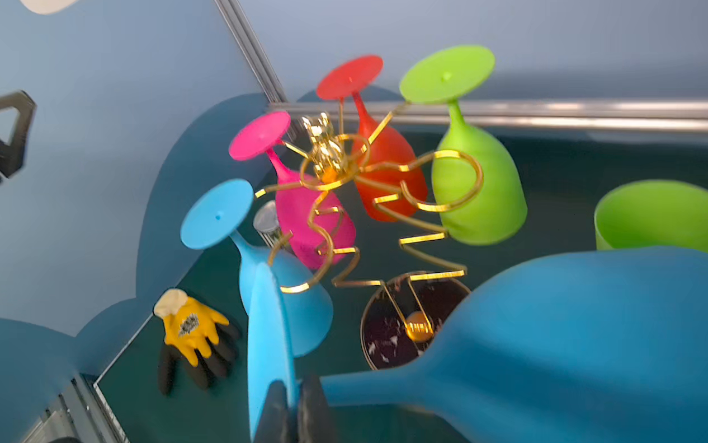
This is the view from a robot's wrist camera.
Query: Checking: how far is the spot at (207,326) from my camera right now?
[1] 63.2 cm
[2] 40.8 cm
[3] 17.1 cm
[4] 26.4 cm
Result: [1] 63.2 cm
Query: please estimate depth for the spot at (458,159)
[1] 20.5 cm
[2] 36.7 cm
Result: [2] 36.7 cm
Query: What's the depth to the spot at (95,45)?
[1] 131.1 cm
[2] 60.0 cm
Result: [2] 60.0 cm
Query: Can you tell me whether the spot at (210,38) or the spot at (112,73) is closer to the camera?
[1] the spot at (112,73)
[2] the spot at (210,38)
Result: [1] the spot at (112,73)
Query: So how far away from us is the spot at (116,414) in this picture?
[1] 25.8 cm
[2] 61.6 cm
[3] 39.9 cm
Result: [2] 61.6 cm
Query: Need depth of the spot at (141,65) from the camera.
[1] 67.3 cm
[2] 132.3 cm
Result: [1] 67.3 cm
Query: Estimate the real-world distance between the spot at (116,414) and the spot at (207,326).
[1] 5.0 cm
[2] 43.2 cm
[3] 10.3 cm
[4] 21.1 cm
Result: [4] 21.1 cm
Query: If you measured straight from the spot at (210,38) to the spot at (141,65) with a ruler, what would you get?
[1] 8.6 cm
[2] 35.8 cm
[3] 4.2 cm
[4] 17.5 cm
Result: [4] 17.5 cm
